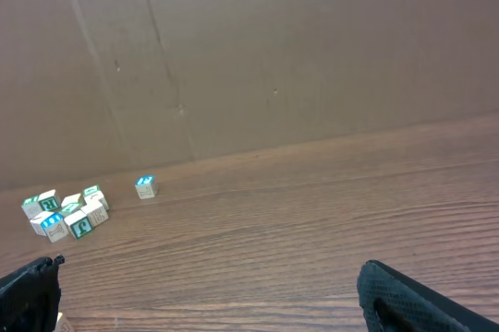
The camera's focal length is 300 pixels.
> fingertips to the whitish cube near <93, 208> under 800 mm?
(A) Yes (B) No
A
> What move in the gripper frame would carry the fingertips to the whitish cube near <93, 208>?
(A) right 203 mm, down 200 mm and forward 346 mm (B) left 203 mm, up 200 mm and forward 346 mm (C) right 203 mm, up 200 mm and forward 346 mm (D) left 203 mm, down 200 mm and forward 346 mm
D
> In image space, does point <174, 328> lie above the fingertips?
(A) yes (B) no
B
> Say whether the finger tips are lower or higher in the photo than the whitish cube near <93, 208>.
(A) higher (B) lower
B
